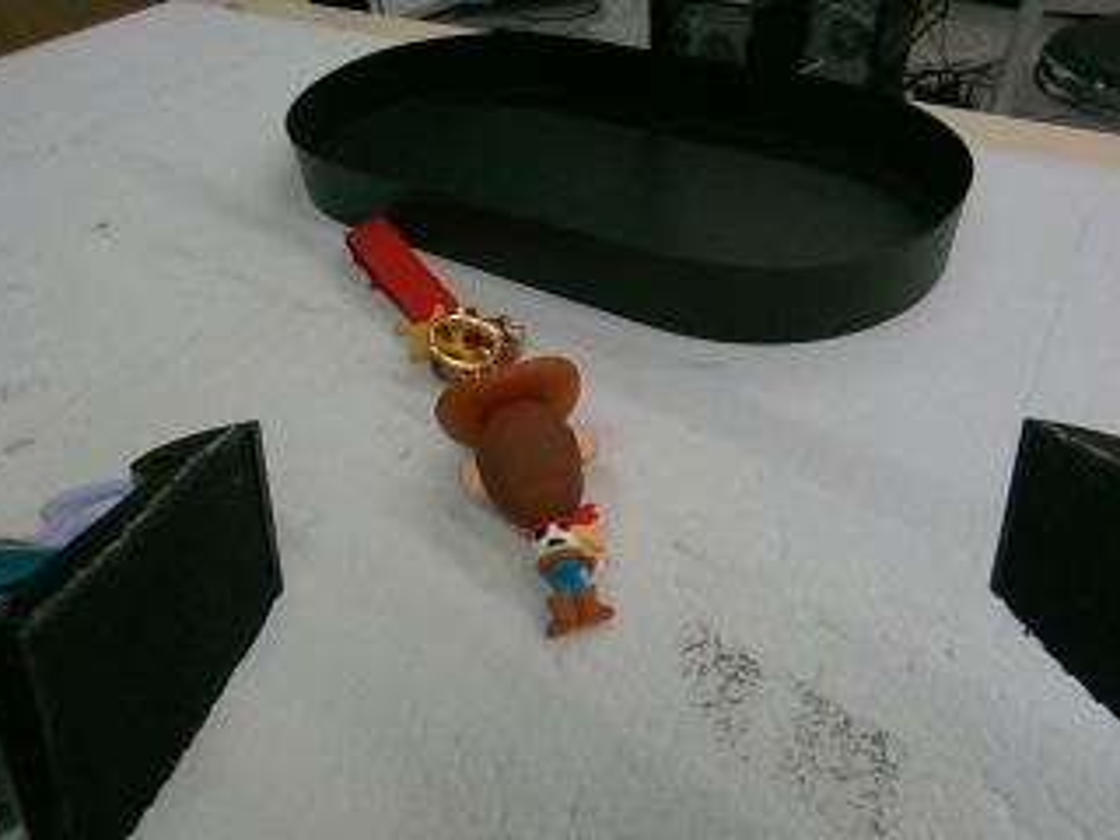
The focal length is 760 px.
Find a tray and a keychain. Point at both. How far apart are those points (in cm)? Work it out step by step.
Tray: at (726, 201), depth ≈ 31.4 cm
Keychain: at (509, 397), depth ≈ 19.8 cm
Offset in the image plane ≈ 11.8 cm
Depth offset = 31.4 - 19.8 = 11.6 cm
Distance = √(offset in the image plane² + depth offset²) = √(11.8² + 11.6²) = 16.5 cm
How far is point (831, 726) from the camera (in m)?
0.159
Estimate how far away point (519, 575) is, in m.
0.192
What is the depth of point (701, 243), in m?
0.293
